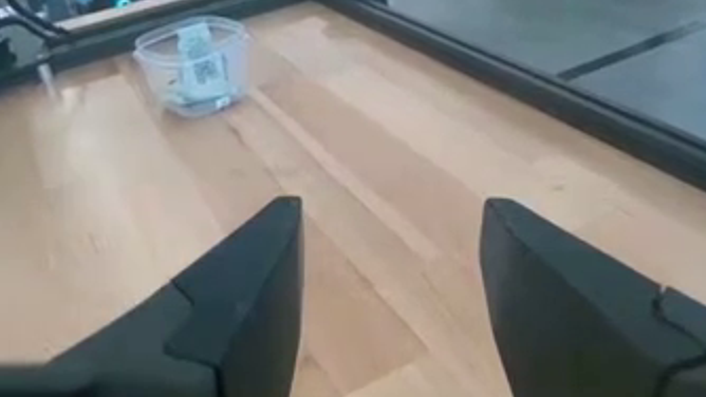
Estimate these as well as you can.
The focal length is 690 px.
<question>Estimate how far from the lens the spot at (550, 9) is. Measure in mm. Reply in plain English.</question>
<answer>The estimated depth of the spot at (550, 9) from the camera is 2918 mm.</answer>
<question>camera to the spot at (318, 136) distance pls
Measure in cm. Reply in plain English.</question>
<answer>The distance between the lens and the spot at (318, 136) is 50.7 cm.</answer>
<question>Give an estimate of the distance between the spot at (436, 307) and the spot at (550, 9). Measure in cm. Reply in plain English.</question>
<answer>A straight line from the spot at (436, 307) to the spot at (550, 9) would be 283.9 cm long.</answer>
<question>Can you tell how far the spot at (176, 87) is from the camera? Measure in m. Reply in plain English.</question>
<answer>The camera is separated from the spot at (176, 87) by 0.552 m.</answer>
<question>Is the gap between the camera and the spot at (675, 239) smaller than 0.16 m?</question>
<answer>no</answer>
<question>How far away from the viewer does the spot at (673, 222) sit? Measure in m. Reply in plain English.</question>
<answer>The z-distance from the camera to the spot at (673, 222) is 0.376 m.</answer>
